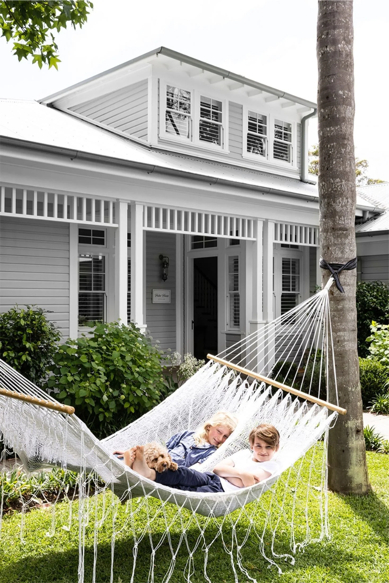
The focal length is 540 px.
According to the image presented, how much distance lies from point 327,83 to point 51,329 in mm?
3541

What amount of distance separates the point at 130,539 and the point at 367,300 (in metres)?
6.42

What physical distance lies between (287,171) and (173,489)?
787 cm

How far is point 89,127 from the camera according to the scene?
798cm

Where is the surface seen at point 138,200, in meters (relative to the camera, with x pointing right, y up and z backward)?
(-0.64, 1.03, -6.14)

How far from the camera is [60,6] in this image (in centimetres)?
398

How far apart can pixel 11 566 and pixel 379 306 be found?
23.1ft

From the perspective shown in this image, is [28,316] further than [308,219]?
No

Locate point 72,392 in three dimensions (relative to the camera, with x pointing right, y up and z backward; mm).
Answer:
(-1023, -848, -4547)

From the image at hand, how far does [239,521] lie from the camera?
354cm

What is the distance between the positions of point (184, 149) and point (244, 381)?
4.99m

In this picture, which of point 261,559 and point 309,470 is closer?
point 261,559

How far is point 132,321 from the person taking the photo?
5.93 metres

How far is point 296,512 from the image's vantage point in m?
3.61

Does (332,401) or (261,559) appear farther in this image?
(332,401)

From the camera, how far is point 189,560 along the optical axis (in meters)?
2.82

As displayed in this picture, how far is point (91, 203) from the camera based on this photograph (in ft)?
19.6

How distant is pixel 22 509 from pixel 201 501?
4.03 feet

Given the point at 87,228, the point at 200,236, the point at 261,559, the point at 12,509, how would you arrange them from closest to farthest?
the point at 261,559 < the point at 12,509 < the point at 87,228 < the point at 200,236

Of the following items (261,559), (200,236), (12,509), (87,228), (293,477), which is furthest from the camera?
(200,236)

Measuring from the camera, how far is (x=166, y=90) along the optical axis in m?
7.81

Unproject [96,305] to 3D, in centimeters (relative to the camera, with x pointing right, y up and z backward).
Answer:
(-141, -21, -776)

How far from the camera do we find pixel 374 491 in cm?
386
